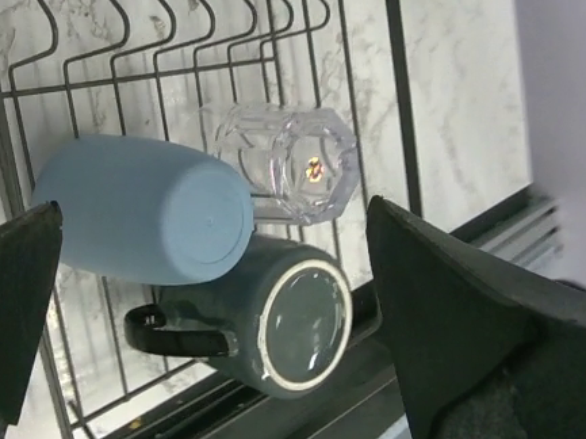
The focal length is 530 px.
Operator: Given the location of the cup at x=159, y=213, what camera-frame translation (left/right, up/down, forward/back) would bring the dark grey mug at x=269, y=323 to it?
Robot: left 51 millimetres / up 64 millimetres / back 59 millimetres
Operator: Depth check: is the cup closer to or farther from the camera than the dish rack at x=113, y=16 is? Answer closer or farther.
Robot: closer
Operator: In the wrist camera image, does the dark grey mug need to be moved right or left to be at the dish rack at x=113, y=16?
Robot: left
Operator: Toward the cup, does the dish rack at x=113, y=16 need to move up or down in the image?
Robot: down
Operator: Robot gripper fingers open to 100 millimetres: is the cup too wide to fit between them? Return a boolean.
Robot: false
